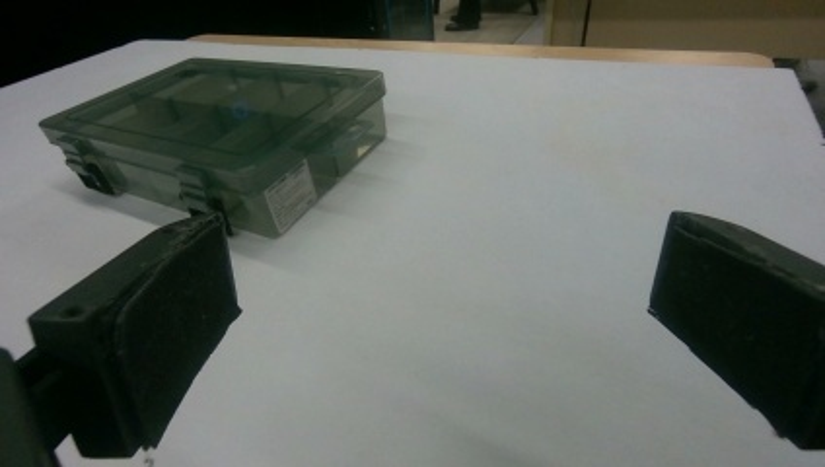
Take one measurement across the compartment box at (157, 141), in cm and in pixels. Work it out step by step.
Real size ≈ 21.3 cm
Edge pixels: (44, 134), (363, 156)
Size in pixels = √((363 - 44)² + (156 - 134)²) = 320 px
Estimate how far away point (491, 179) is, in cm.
25.6
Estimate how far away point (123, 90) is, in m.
0.32
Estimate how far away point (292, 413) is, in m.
0.15
